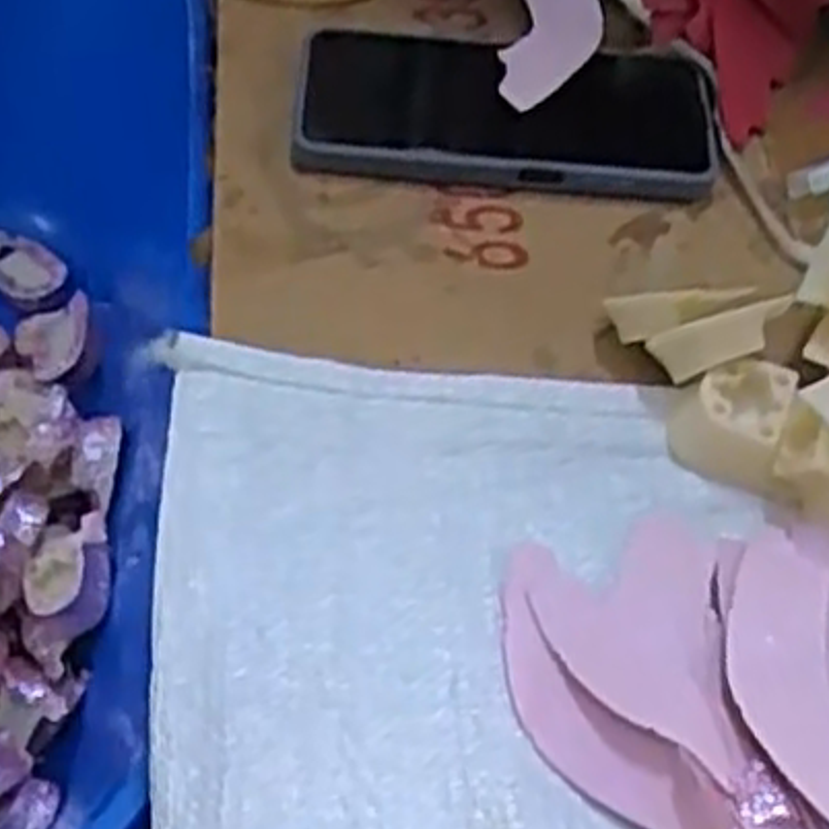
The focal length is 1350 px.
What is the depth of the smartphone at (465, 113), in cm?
54.3
